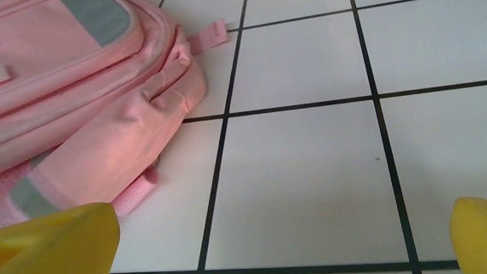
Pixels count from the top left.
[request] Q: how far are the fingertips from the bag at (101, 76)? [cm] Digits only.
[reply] 16.8
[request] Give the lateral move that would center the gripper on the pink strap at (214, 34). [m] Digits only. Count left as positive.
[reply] 0.054
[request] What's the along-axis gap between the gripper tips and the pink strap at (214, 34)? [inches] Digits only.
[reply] 8.4
